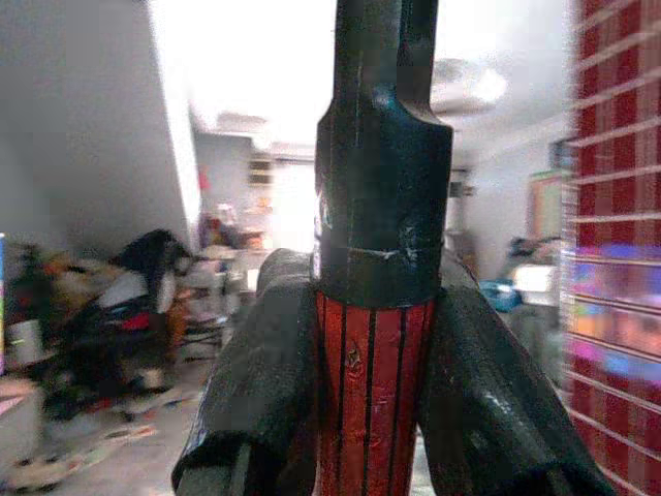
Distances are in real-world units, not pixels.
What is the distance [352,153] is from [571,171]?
623mm

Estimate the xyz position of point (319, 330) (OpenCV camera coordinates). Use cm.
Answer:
(-0.2, 1.4, 7.3)

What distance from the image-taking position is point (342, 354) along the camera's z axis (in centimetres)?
7.1

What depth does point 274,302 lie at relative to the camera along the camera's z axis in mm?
69

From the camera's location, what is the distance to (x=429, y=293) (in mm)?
68

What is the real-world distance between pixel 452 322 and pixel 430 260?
0.010m

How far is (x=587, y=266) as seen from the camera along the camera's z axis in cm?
52.8

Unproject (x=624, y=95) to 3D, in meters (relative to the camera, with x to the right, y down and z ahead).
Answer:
(0.357, -0.186, 0.511)

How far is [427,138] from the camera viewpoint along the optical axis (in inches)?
2.41

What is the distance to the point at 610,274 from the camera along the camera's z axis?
0.494 metres

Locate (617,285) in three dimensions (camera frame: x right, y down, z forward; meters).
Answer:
(0.330, 0.045, 0.484)

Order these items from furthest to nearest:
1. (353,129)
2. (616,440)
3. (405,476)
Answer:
(616,440)
(405,476)
(353,129)

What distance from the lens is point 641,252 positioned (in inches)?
18.14

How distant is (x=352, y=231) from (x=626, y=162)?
56.2cm

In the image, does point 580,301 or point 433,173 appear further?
point 580,301

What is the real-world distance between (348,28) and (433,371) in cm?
5.4

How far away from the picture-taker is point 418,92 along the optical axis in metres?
0.064

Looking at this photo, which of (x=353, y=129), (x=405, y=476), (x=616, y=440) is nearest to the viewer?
(x=353, y=129)

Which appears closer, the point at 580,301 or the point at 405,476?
the point at 405,476

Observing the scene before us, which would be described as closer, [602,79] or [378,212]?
[378,212]

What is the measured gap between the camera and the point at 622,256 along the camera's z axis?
1.583ft

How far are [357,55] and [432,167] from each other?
2.0 centimetres

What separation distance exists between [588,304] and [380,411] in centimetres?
54.3
